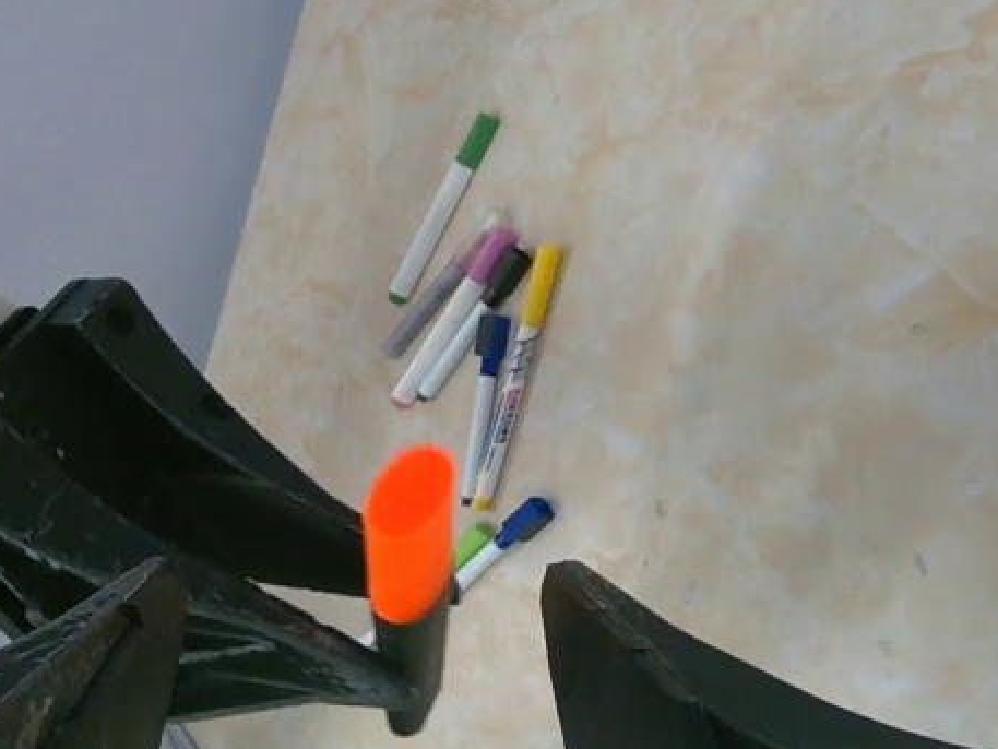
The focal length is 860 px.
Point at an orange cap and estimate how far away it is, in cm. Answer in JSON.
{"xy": [411, 507], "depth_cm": 17.1}
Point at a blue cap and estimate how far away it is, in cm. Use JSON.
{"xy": [531, 518], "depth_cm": 41.7}
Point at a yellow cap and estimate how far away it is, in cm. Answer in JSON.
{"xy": [547, 258], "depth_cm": 43.3}
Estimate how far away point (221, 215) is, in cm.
77.9
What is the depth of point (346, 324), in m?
0.58
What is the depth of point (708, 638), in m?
0.35
